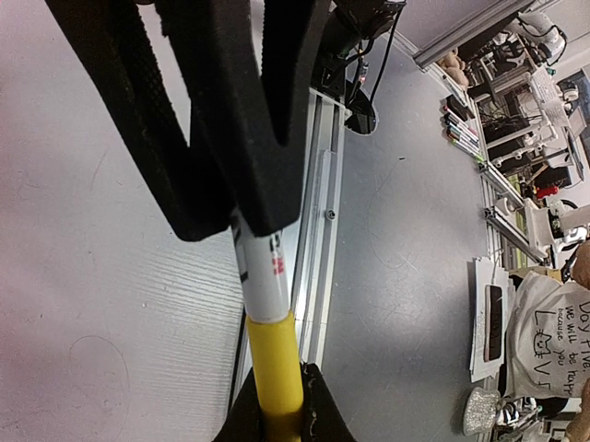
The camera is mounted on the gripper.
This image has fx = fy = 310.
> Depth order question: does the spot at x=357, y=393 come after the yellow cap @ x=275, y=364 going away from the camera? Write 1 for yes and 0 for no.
1
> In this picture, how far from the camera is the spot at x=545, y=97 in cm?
130.8 cm
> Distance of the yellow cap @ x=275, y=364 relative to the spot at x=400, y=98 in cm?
56.8 cm
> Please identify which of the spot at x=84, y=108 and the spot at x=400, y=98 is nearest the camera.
the spot at x=84, y=108
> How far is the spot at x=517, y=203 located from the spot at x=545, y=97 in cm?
121.4 cm
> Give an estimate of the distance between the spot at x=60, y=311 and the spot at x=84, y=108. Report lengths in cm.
19.3 cm
